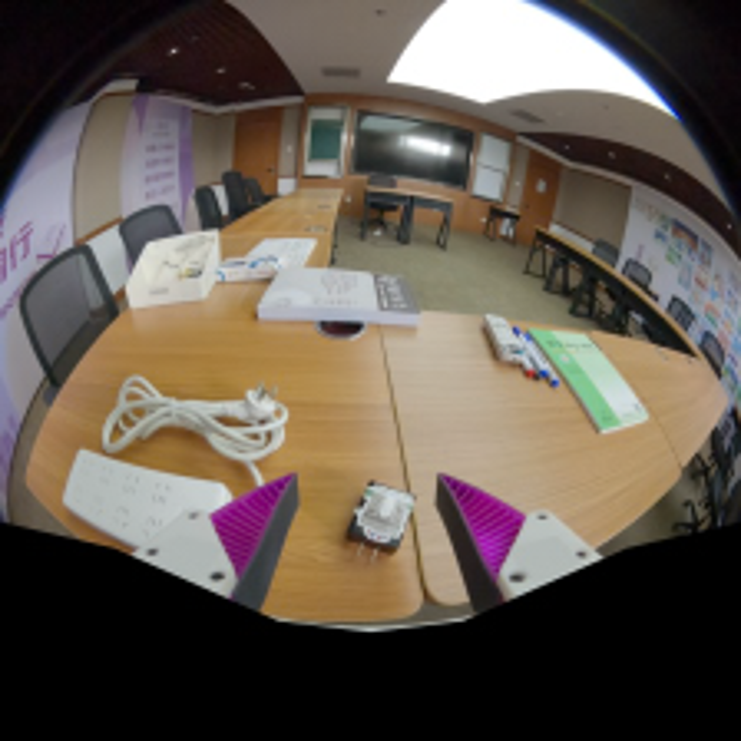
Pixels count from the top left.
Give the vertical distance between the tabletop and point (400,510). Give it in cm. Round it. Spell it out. three centimetres
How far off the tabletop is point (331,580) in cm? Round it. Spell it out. zero centimetres
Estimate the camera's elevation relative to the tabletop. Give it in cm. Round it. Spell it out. twenty-six centimetres
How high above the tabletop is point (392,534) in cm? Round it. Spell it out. three centimetres
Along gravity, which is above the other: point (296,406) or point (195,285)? point (195,285)
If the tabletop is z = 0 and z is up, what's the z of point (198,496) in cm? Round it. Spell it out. three centimetres
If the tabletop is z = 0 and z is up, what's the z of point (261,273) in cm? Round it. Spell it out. two centimetres
